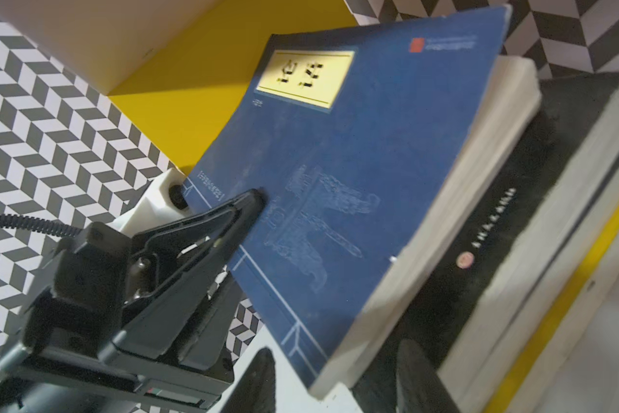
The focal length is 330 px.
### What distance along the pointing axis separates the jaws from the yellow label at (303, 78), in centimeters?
14.5 centimeters along the approach axis.

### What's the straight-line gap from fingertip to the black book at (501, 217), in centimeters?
About 9.2 centimeters straight-line.

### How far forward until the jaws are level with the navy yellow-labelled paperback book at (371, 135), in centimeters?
Around 7.5 centimeters to go.

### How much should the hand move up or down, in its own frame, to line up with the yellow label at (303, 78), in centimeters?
You'd move 4.4 centimeters up.

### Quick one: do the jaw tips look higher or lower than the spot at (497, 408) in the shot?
In the shot, the jaw tips appear higher than the spot at (497, 408).

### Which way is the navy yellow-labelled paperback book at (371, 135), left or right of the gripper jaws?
Easy: right.

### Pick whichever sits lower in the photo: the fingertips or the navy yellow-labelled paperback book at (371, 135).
In the photo, the fingertips appear lower than the navy yellow-labelled paperback book at (371, 135).

